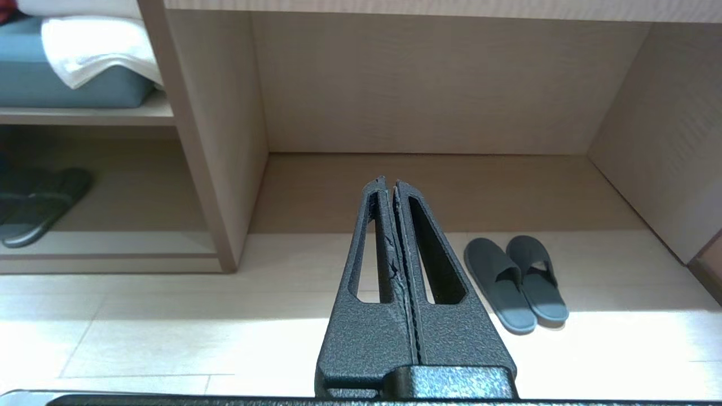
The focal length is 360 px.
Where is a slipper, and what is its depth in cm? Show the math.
Pixel: (494, 271)
Opposite edges: (475, 239), (532, 330)
Size in pixels = √((532 - 475)² + (330 - 239)²) = 107 px
Actual size ≈ 26.2 cm
Depth = focal length · actual size / size in pixels = 360 · 26.2 / 107 = 88.1 cm
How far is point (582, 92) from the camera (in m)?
1.175
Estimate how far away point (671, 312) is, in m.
0.851
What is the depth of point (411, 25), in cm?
103.0
